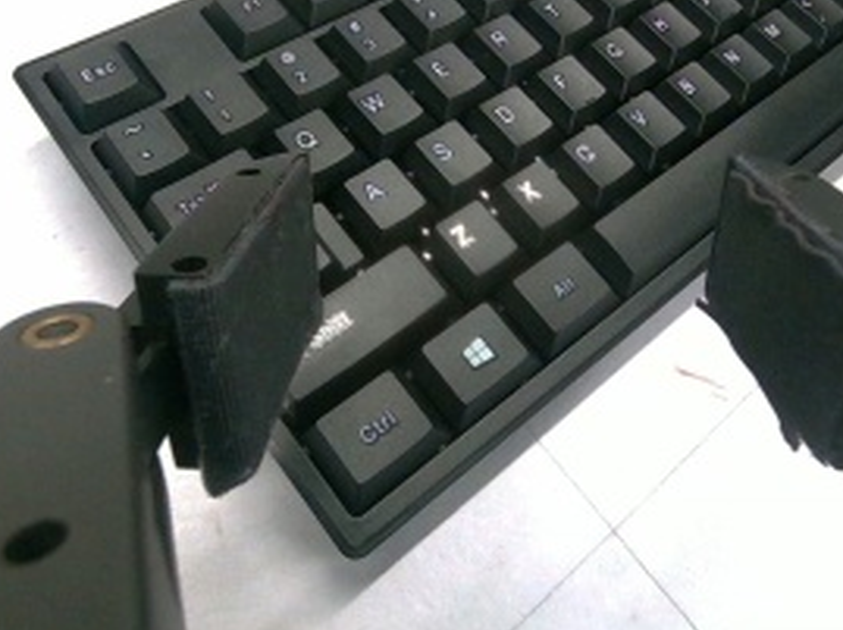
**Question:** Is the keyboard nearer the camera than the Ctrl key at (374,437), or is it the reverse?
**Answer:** Ctrl key

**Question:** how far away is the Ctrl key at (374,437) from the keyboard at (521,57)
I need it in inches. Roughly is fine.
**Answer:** 4

